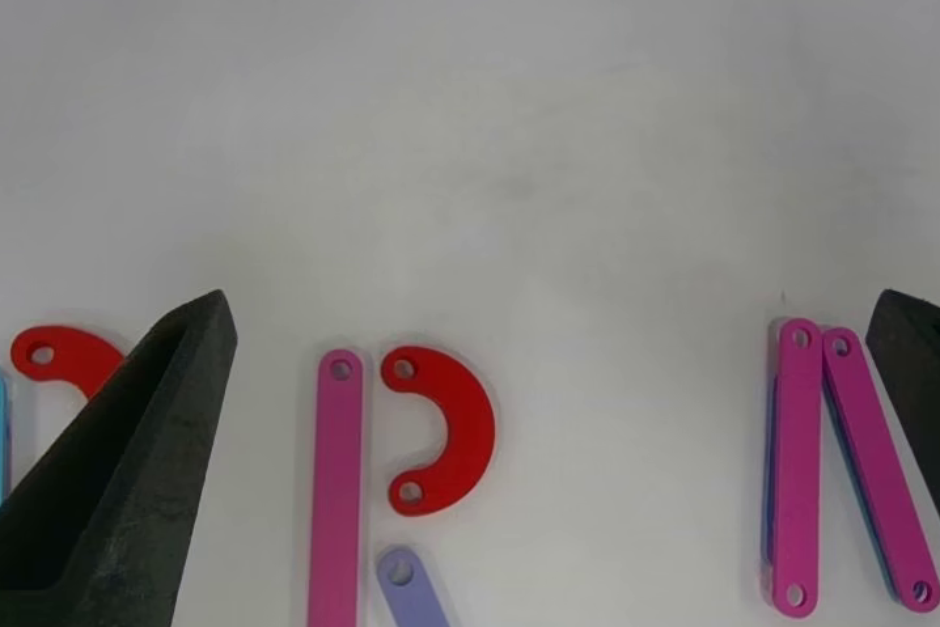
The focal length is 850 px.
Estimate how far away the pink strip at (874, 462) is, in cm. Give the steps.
Actual span ≈ 12.9 cm
Endpoints: (830, 328), (924, 612)
Span in the image = √((924 − 830)² + (612 − 328)²) = 299 px
Distance = focal length × actual span ÷ span in the image = 850 × 12.9 ÷ 299 = 36.7 cm
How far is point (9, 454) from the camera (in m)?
0.31
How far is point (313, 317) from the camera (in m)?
0.35
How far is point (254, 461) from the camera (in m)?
0.33
